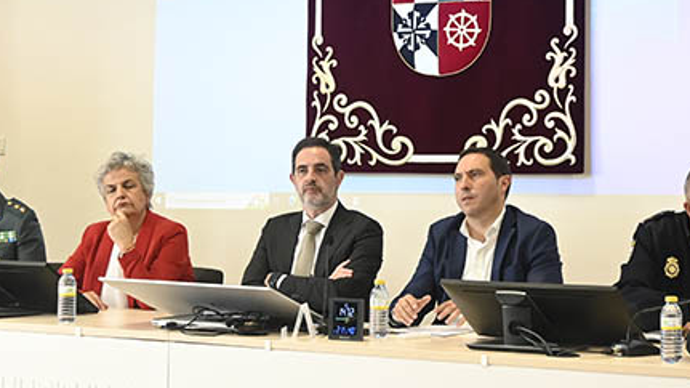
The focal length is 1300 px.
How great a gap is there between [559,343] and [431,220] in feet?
7.58

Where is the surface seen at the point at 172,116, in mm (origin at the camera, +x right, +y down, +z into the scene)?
(-796, -360, 6057)

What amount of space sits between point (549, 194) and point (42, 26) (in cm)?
271

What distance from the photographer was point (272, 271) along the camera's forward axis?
4.67m

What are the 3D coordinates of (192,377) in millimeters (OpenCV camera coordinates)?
(-398, 482, 3479)

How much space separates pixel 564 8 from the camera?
5134mm

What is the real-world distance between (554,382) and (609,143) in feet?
7.48

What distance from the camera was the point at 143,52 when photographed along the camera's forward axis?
20.1 ft

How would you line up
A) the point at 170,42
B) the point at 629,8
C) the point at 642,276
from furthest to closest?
the point at 170,42 → the point at 629,8 → the point at 642,276

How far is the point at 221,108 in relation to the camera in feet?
19.5

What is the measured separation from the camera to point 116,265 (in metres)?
4.72

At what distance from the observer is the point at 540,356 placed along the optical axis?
3.01 meters

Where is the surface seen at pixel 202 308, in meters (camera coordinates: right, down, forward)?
(-0.40, 0.32, 3.68)

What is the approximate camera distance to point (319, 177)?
15.0 ft

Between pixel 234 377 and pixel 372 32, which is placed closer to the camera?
pixel 234 377

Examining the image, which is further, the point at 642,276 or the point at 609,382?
the point at 642,276

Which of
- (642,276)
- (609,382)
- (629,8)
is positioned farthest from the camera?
(629,8)

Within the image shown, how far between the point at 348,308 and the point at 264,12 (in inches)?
107

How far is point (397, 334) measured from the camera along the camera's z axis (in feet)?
11.8

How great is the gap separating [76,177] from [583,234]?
2.53 metres

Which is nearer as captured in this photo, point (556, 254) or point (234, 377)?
point (234, 377)

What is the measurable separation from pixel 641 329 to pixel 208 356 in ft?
3.71

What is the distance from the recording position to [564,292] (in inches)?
119
